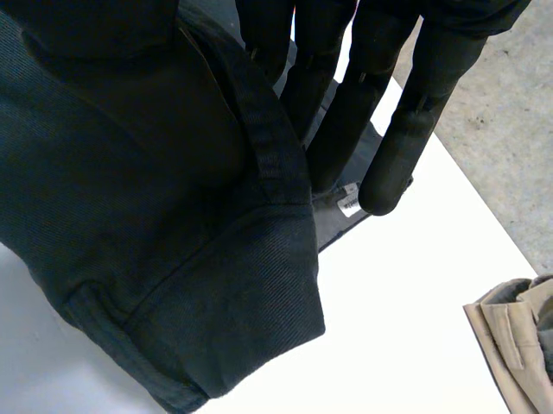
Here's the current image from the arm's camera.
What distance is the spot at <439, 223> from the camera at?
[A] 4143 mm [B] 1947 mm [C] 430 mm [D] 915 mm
[C]
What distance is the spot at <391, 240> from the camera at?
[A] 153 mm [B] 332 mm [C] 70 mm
[B]
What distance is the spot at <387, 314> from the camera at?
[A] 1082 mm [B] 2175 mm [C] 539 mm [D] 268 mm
[D]
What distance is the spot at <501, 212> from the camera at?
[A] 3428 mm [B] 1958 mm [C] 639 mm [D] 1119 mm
[C]
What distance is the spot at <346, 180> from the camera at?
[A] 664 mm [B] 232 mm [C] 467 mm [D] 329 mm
[D]
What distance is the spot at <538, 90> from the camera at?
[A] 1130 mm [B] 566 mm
[B]
